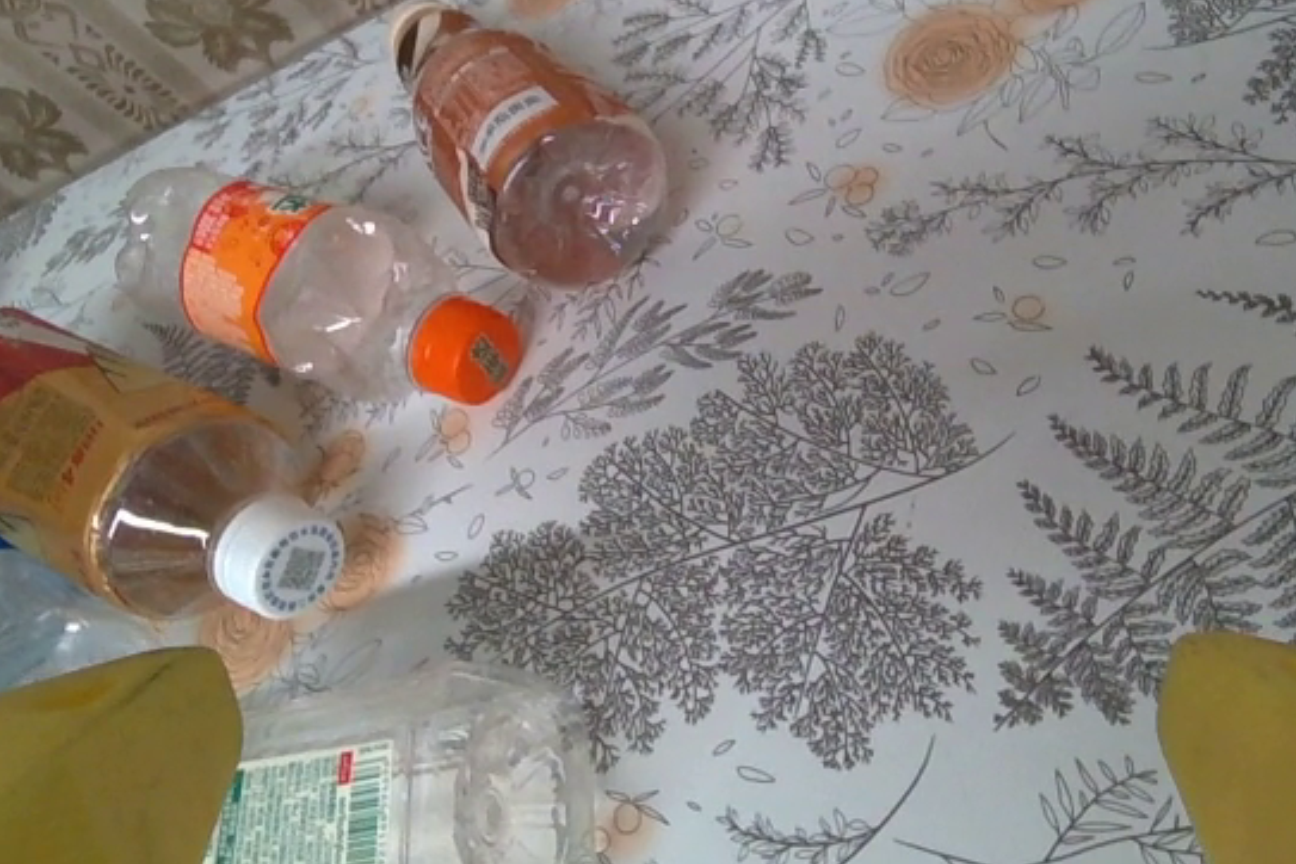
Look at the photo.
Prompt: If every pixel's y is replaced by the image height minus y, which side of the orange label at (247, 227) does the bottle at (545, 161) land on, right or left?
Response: Right

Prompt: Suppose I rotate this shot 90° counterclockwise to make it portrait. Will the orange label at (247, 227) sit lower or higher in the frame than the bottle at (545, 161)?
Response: Lower

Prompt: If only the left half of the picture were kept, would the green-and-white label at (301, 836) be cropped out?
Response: No

